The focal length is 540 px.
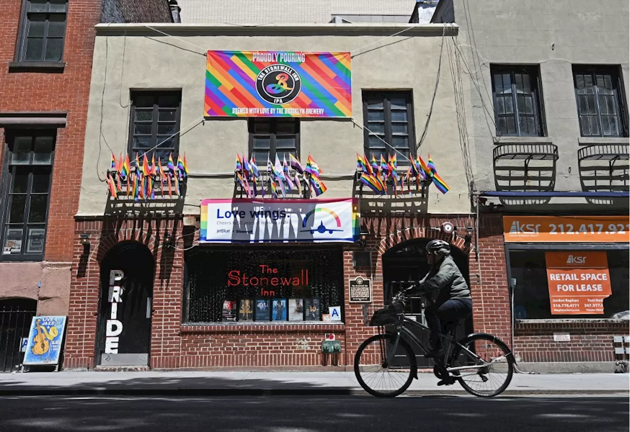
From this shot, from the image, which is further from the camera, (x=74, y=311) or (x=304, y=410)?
(x=74, y=311)

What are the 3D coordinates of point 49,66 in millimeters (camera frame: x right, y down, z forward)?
(-6137, -3465, 12453)

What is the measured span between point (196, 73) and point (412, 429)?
10.3m

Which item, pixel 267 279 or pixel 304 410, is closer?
pixel 304 410

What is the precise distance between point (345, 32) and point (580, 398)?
9391mm

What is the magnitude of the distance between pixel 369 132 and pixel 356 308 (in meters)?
4.00

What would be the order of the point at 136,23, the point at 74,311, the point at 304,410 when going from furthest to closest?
the point at 136,23, the point at 74,311, the point at 304,410

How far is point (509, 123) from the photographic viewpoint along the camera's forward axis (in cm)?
1258

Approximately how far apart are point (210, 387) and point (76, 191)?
6.06m

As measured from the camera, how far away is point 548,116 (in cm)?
1241

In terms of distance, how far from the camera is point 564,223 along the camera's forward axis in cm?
1184

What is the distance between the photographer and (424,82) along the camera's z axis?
1260 cm

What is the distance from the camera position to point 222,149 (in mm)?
12047

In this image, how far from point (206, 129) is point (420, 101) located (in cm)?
495

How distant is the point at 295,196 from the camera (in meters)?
11.8

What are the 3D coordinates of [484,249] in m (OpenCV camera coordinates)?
(3.69, 0.73, 11.70)

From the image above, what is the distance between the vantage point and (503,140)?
12.3 m

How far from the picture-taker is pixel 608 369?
11.1m

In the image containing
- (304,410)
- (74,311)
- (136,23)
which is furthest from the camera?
(136,23)

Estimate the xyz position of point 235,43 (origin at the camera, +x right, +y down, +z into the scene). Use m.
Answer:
(-1.90, -4.09, 12.78)

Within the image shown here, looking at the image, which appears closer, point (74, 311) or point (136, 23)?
point (74, 311)

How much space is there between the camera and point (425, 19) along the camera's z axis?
52.2 feet

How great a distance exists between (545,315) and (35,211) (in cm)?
1143
